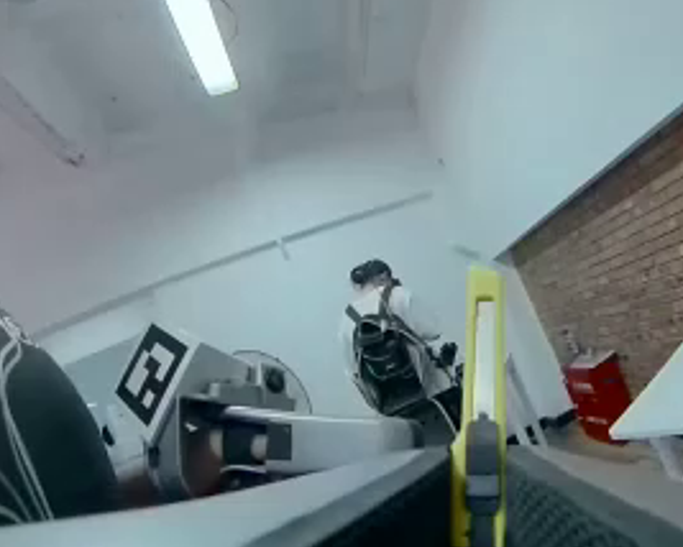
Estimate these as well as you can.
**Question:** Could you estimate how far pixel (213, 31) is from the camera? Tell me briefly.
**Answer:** Somewhere near 1.79 metres.

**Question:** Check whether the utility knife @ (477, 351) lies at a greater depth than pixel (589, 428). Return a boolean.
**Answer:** False

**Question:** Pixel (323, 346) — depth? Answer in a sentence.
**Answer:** The depth is 2.65 metres.

